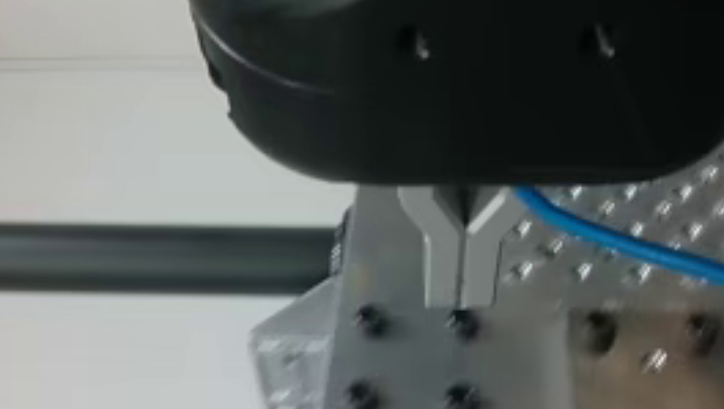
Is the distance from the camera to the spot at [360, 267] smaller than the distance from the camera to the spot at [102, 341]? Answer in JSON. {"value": true}
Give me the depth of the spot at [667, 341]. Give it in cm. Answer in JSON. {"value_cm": 25.4}
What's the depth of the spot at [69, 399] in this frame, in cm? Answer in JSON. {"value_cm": 106.6}
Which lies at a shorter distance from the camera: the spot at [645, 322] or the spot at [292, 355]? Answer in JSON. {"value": "spot at [645, 322]"}
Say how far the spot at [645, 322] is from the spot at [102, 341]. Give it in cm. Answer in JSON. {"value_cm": 99.1}
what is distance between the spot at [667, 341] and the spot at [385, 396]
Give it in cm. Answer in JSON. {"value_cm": 8.9}
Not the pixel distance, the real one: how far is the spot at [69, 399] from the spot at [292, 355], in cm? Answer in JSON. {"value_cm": 86.2}
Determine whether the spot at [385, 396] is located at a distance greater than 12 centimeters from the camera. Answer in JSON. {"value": true}
